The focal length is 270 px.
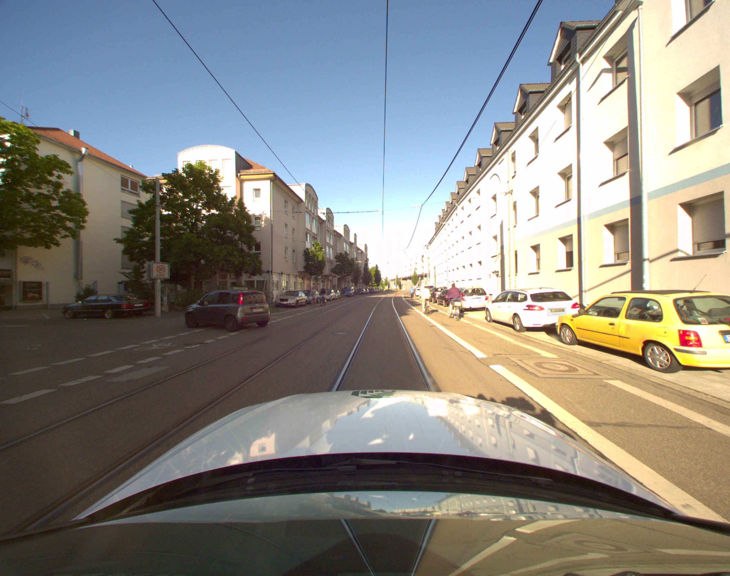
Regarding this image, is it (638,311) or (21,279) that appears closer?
(638,311)

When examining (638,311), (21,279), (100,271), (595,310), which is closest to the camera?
(638,311)

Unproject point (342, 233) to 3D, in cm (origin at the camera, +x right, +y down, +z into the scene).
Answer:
(-610, -1136, 5939)

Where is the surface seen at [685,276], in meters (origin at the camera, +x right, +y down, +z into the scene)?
(8.61, -0.26, 7.47)

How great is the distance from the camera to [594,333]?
6.23m

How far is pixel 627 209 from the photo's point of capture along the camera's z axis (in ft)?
30.0

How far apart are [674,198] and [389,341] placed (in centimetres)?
898

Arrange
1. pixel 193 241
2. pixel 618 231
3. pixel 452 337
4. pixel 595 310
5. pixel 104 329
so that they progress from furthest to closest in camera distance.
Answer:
pixel 193 241
pixel 104 329
pixel 618 231
pixel 452 337
pixel 595 310

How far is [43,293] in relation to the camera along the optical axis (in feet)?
75.6

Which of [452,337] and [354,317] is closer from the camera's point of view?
[452,337]

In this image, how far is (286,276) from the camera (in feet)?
106

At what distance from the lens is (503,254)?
19.0 meters

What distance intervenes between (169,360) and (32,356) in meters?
3.86

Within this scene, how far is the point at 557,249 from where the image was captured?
12945mm

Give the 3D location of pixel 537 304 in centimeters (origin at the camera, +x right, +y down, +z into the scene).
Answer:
(534, 57, 871)

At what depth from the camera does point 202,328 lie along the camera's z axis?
425 inches

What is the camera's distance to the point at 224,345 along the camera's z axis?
748 centimetres

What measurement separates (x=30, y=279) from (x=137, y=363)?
28.3 m

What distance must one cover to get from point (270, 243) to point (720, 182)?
2810 centimetres

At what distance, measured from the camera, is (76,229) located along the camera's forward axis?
25319 millimetres

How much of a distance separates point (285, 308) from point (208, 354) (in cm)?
1462

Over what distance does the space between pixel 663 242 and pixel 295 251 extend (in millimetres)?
32277
